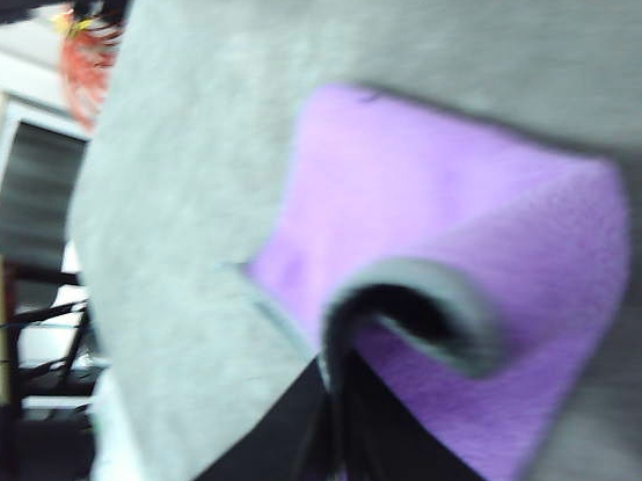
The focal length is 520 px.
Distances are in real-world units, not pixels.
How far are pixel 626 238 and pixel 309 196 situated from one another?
139mm

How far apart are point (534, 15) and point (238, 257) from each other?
8.11 inches

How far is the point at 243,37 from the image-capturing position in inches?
14.90

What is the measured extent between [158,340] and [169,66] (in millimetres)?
262

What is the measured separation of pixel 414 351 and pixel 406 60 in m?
0.14

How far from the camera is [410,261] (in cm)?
13.1

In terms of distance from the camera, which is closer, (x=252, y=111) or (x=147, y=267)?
(x=252, y=111)

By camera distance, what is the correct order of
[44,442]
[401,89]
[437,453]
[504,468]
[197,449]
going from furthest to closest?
[44,442] > [197,449] > [401,89] > [504,468] > [437,453]

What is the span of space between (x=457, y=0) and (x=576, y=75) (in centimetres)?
7.1

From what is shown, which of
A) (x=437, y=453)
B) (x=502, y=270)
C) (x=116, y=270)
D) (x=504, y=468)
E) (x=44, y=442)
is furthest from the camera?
(x=116, y=270)

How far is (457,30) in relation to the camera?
210 mm

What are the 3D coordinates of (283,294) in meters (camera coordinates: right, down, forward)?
(-0.018, 0.026, 0.250)

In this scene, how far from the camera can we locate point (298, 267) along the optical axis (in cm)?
25.0

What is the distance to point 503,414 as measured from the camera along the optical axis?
149 mm

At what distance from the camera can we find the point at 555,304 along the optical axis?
13.5 cm

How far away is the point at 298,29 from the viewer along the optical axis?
317 mm

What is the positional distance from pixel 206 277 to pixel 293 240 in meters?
0.11

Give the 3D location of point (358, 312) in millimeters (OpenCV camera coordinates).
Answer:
(8, 16, 117)

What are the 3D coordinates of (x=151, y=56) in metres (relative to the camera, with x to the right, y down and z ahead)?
(-0.178, -0.193, 0.559)

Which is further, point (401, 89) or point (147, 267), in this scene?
point (147, 267)

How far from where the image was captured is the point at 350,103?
0.23 m

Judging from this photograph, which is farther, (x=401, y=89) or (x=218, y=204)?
(x=218, y=204)

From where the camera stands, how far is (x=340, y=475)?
111 millimetres
